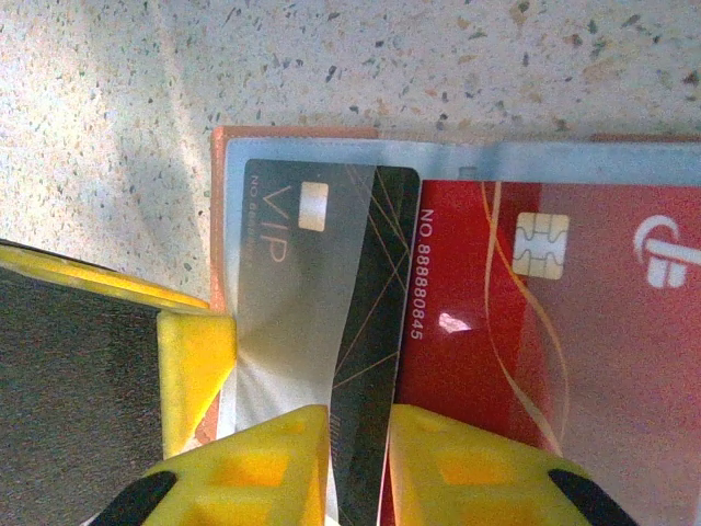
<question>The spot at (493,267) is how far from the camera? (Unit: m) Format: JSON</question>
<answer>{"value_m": 0.08}</answer>
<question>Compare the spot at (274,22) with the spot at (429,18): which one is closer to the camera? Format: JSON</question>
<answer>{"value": "spot at (429,18)"}</answer>
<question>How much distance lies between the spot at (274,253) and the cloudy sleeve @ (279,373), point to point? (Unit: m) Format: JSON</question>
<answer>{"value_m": 0.03}</answer>
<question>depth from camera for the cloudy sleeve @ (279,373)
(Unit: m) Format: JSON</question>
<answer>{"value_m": 0.11}</answer>
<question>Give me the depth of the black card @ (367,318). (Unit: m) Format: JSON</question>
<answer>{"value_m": 0.09}</answer>
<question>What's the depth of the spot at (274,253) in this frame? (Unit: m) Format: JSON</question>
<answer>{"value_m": 0.11}</answer>
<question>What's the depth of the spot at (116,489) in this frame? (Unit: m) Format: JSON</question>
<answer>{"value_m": 0.09}</answer>
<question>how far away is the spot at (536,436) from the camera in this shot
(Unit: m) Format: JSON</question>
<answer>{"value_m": 0.08}</answer>
